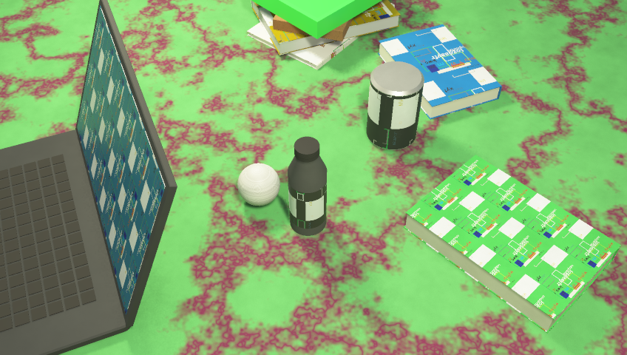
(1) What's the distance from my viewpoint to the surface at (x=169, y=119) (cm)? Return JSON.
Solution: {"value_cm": 102.3}
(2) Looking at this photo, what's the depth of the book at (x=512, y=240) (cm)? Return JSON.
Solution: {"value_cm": 82.4}
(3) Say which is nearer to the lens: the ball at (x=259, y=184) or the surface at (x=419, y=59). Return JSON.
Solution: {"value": "ball at (x=259, y=184)"}
